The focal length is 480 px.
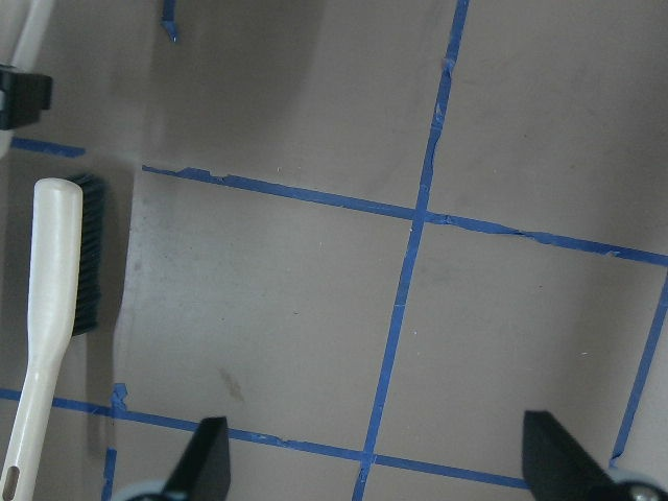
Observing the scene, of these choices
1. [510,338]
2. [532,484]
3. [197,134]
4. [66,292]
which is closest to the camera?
[532,484]

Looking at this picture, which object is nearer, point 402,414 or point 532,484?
point 532,484

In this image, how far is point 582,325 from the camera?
1.448 ft

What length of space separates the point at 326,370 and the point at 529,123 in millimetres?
283

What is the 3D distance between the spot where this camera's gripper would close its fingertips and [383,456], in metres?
0.339

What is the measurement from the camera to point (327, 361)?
451 mm

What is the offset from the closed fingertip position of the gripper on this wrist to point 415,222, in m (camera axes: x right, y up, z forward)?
(0.059, 0.084, 0.267)

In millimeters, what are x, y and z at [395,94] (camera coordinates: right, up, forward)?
(50, 133, 408)

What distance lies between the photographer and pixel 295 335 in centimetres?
44.7

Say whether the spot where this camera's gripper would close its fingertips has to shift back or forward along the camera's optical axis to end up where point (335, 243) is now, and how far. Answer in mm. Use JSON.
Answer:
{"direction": "forward", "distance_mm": 271}

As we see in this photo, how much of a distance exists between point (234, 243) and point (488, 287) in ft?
0.761

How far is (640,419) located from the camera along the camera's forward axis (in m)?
0.457

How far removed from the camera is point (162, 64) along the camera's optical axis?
406mm

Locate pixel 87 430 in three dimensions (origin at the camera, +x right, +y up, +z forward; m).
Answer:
(-0.239, -0.172, 0.466)

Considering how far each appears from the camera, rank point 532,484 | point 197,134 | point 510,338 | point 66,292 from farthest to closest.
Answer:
point 510,338 → point 197,134 → point 66,292 → point 532,484

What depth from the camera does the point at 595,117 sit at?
1.340ft

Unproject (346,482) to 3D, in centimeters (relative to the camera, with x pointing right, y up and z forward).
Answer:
(1.0, -22.5, 47.3)

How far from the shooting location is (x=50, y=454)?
18.48 inches

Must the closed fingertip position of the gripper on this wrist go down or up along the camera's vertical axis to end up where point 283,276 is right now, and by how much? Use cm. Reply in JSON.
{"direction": "up", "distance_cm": 3.6}

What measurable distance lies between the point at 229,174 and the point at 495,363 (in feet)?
0.973

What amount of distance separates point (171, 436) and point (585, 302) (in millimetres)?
407

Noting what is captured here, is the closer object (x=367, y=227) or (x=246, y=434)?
(x=367, y=227)

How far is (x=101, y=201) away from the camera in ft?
1.396

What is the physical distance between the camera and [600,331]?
0.442 m

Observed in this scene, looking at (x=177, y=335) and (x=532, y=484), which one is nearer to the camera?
(x=532, y=484)

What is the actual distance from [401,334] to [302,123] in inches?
8.19

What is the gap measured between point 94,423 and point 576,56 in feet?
1.787
